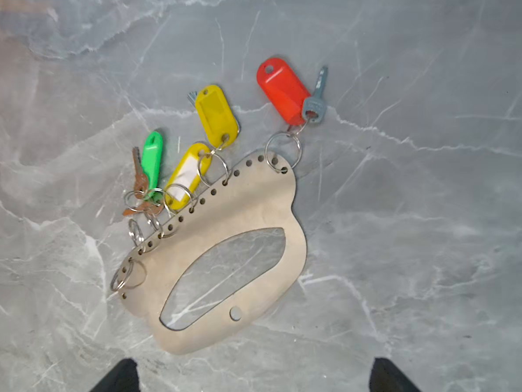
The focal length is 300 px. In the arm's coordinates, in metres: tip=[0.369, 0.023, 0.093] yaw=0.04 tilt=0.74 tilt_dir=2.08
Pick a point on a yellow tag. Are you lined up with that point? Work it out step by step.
Yellow tag: pixel (216, 115)
Where the gripper would land if lowered vertically: (304, 322)
Offset right in the image ~ -0.057 m
Offset up in the image ~ 0.127 m
Image right, in the arm's axes = (cos(yaw), sin(yaw)) = (cos(0.04), sin(0.04)) = (0.999, 0.040)
Image up, in the arm's axes = (-sin(yaw), cos(yaw)) = (-0.040, 0.999)
Move = offset right * image right + offset up * image up = -0.057 * (0.999, 0.040) + 0.127 * (-0.040, 0.999) = (-0.062, 0.125) m
New position = tip + move = (0.369, 0.023) + (-0.062, 0.125) = (0.307, 0.148) m
Length of the move = sqrt((-0.062)**2 + 0.125**2) = 0.140 m
Lined up (within 0.02 m)? 0.140 >= 0.02, so no
